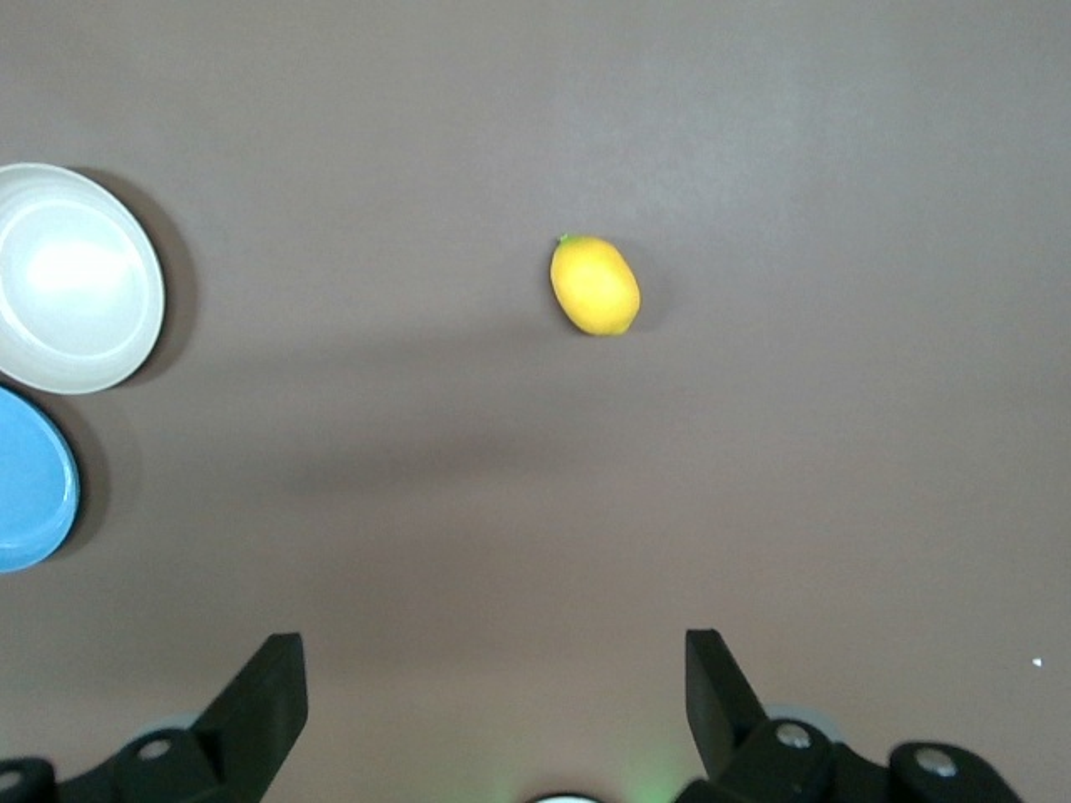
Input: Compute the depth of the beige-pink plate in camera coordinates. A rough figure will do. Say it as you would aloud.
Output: twenty-three inches
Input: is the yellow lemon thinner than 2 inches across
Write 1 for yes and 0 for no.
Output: 0
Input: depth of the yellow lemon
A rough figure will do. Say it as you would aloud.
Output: twenty inches
